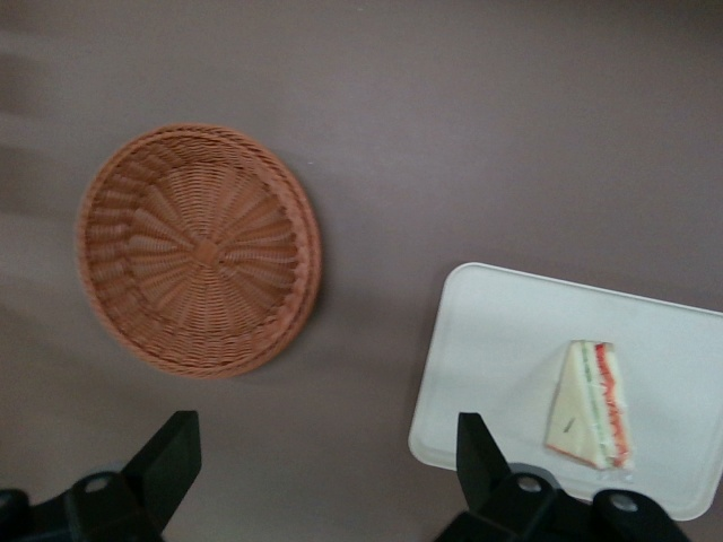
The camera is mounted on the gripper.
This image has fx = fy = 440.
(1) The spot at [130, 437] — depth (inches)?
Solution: 23.6 inches
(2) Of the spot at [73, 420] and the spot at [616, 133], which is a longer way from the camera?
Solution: the spot at [73, 420]
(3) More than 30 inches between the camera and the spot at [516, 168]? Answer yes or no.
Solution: no
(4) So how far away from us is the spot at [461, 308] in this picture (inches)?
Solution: 21.1 inches
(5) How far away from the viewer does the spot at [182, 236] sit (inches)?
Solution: 21.2 inches
